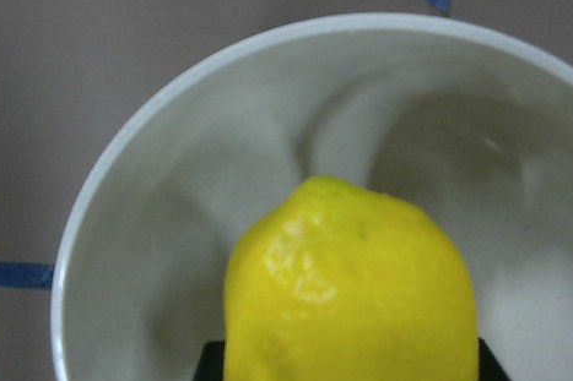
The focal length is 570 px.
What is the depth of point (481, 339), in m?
0.147
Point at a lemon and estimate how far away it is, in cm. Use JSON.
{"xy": [351, 352], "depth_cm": 11.5}
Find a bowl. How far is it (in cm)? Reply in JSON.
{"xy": [452, 116], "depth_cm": 17.6}
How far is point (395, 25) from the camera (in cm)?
11.9
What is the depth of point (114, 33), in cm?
19.7
